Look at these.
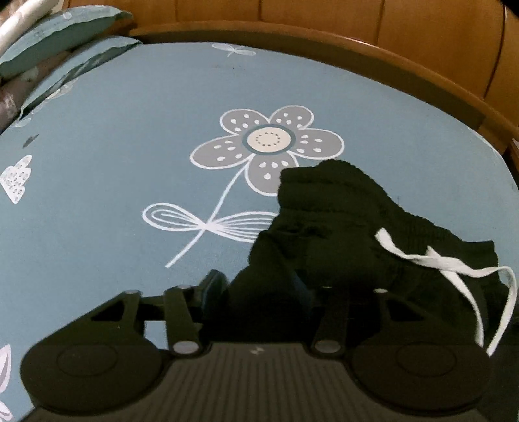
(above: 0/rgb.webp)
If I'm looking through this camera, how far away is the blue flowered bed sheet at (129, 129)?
about 264 mm

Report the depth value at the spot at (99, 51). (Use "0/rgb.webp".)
about 464 mm

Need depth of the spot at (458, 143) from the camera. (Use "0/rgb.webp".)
about 284 mm

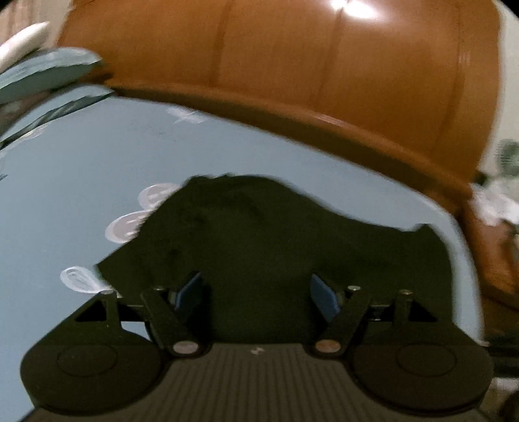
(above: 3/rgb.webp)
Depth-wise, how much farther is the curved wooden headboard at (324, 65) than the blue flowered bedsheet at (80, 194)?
about 126 mm

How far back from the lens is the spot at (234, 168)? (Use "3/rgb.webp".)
about 376 mm

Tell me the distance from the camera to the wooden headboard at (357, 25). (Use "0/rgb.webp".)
about 331 mm

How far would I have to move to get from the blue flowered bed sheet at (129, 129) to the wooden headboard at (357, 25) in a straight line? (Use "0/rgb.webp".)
about 449 mm

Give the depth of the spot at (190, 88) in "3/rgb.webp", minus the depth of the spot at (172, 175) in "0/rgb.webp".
317 mm

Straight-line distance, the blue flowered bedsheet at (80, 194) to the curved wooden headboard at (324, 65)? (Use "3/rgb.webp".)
about 489 mm

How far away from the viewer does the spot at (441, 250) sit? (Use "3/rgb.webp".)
about 246 mm

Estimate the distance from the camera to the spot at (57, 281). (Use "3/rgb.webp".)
about 177 mm

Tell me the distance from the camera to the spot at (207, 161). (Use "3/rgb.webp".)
about 384 mm

